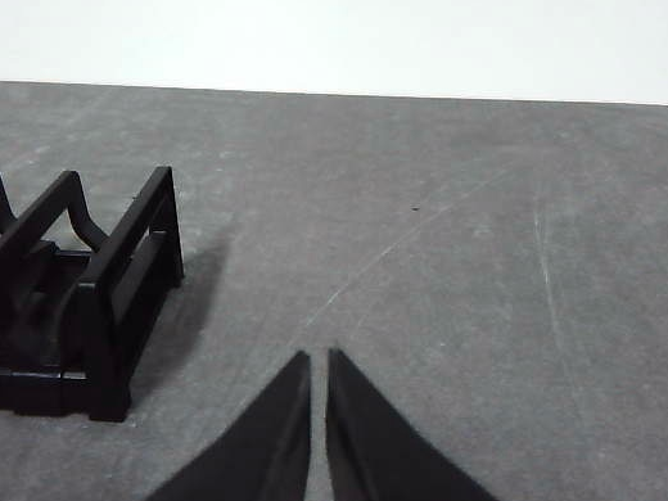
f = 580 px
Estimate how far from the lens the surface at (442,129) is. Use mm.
In camera coordinates, the surface at (442,129) has a depth of 627 mm.

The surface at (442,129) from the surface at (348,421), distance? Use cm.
Measured point to point, the surface at (442,129) and the surface at (348,421) are 57.2 cm apart.

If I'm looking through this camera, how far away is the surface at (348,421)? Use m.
The surface at (348,421) sits 0.090 m from the camera.

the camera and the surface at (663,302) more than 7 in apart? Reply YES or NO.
YES

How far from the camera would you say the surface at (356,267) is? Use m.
Measured from the camera, the surface at (356,267) is 0.392 m away.

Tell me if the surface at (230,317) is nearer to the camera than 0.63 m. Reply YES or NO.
YES

